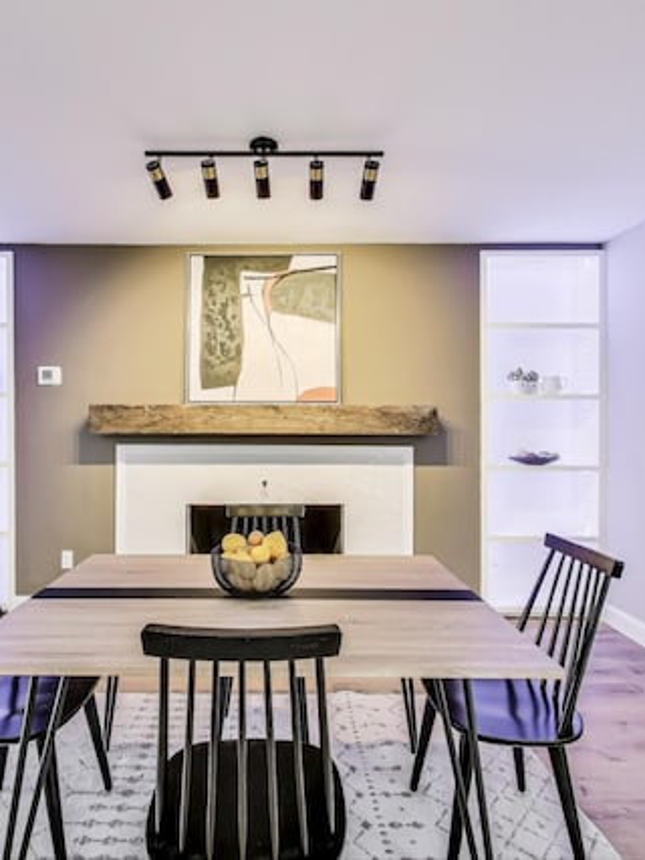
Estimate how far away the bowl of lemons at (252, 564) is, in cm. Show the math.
Edges: (211, 564), (302, 564)
True size ≈ 26.8 cm
Size in the image = 302 − 211 = 91 px
Focal length ≈ 630 px
Distance = focal length × true size ÷ size in the image = 630 × 26.8 ÷ 91 = 185.5 cm
